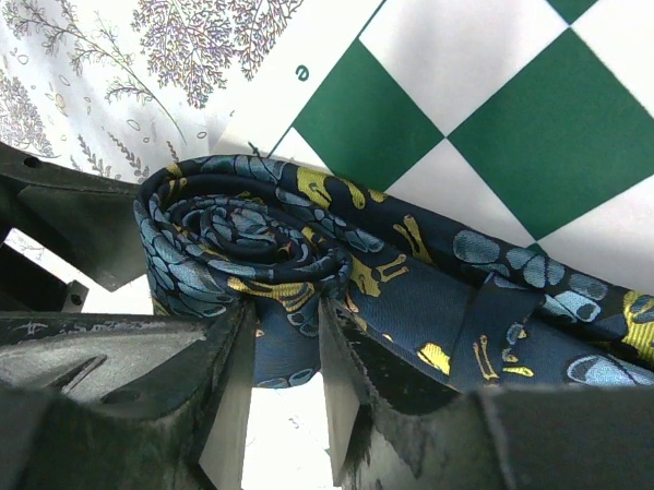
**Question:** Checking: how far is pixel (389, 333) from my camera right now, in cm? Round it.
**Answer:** 15 cm

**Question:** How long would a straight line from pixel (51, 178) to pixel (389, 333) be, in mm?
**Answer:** 139 mm

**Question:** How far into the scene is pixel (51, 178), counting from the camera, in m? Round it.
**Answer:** 0.17 m

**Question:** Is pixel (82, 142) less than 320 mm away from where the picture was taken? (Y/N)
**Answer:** Y

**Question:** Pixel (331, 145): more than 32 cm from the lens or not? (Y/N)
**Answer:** N

